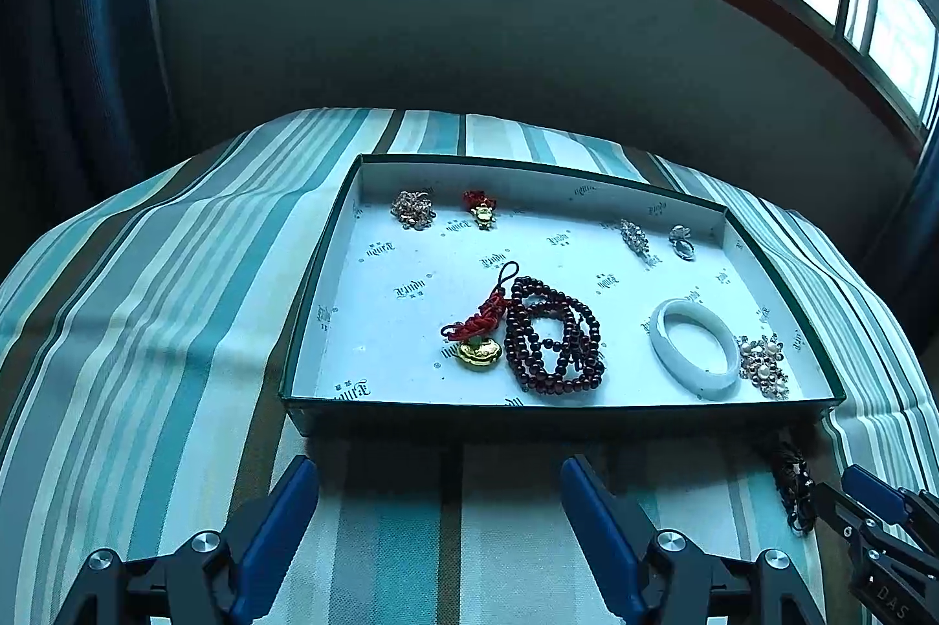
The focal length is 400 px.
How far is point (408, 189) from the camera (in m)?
0.28
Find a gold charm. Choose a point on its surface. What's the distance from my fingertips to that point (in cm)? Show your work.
Where the fingertips would meet: pixel (438, 466), depth ≈ 13.1 cm
Gold charm: pixel (478, 351), depth ≈ 19.7 cm
Ahead = object depth - fingertip depth = 19.7 - 13.1 = 6.6 cm
Right of the fingertips ≈ 2.0 cm
Down from the fingertips ≈ -4.0 cm
Total distance = sqrt(ahead^2 + right^2 + down^2) = sqrt(6.6^2 + 2.0^2 + (-4.0)^2) = 8.0 cm
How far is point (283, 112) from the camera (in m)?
0.65
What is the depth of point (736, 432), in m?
0.18
